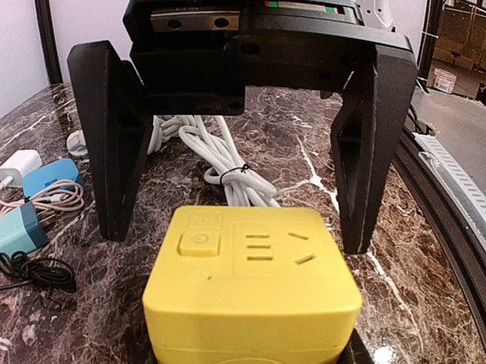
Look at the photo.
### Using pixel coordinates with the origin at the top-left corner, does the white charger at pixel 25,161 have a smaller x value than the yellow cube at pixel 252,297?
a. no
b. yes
b

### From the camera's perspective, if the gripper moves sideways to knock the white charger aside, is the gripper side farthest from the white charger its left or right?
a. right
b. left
a

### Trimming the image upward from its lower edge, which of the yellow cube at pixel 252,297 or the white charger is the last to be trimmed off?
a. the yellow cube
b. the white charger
b

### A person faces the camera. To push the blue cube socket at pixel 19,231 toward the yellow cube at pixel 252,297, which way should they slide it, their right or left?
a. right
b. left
b

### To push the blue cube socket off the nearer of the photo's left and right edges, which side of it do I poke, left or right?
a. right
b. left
a

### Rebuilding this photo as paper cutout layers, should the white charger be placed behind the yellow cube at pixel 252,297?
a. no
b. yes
b

